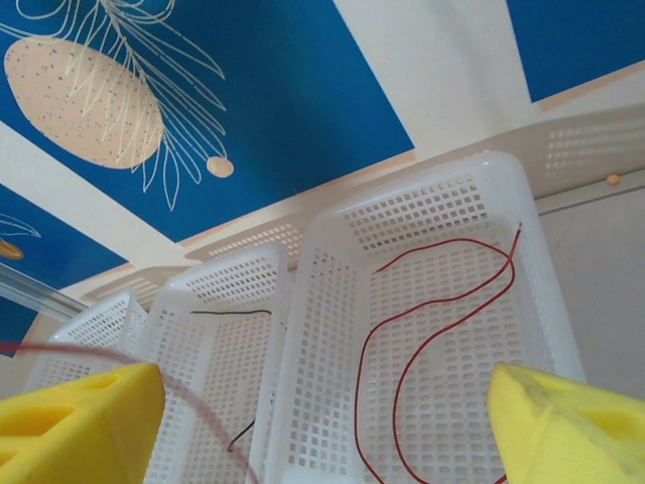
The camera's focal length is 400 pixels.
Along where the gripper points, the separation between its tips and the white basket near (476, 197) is 36 centimetres.
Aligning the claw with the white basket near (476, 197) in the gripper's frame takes 17 centimetres to the right and 8 centimetres down.
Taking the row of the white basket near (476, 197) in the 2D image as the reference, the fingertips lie below it.
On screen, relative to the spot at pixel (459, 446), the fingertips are higher.
